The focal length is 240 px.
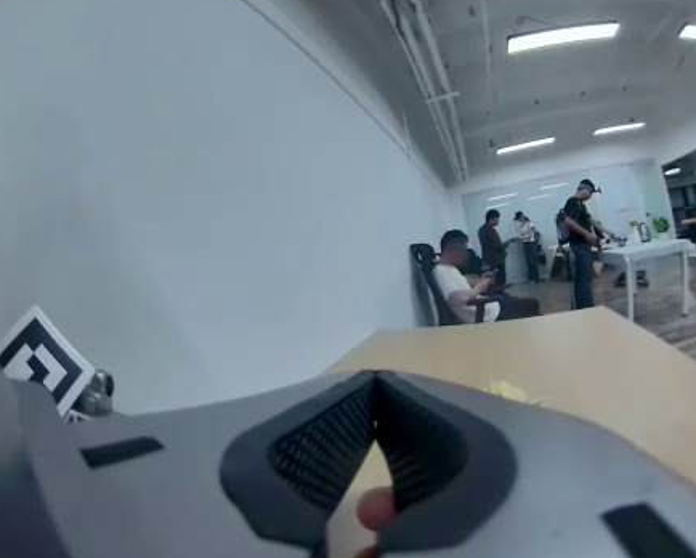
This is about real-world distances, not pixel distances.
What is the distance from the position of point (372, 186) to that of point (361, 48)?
4.867 ft

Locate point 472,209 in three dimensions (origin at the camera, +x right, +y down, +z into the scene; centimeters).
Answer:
(256.7, -141.6, 446.2)

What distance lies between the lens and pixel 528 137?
365.9 cm

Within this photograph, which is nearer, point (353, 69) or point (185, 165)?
point (185, 165)

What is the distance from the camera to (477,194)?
4.356 metres

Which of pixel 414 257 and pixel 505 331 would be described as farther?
pixel 414 257

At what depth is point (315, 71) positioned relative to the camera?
96.0 centimetres

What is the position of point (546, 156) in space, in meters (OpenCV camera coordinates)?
(4.001, -2.423, 3.557)

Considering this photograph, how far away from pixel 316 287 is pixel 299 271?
0.099 meters

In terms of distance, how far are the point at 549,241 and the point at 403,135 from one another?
150.12 inches

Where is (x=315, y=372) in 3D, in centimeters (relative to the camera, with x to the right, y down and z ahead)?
(-11.1, 31.1, 79.4)

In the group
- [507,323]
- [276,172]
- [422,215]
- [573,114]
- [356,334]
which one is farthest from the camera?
[573,114]

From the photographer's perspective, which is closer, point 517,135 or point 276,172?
point 276,172

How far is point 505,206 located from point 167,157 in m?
5.269

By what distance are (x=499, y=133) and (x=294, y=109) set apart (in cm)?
512.8

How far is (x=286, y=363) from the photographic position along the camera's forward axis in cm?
70.0

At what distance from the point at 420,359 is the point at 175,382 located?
656 millimetres

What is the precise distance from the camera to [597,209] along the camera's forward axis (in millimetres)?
3297

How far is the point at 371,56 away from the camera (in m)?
1.781

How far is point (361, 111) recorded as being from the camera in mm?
1403

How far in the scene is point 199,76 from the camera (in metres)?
0.484

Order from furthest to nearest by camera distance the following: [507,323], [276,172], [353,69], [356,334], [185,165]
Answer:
[353,69], [356,334], [507,323], [276,172], [185,165]

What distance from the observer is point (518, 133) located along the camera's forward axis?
3727 mm
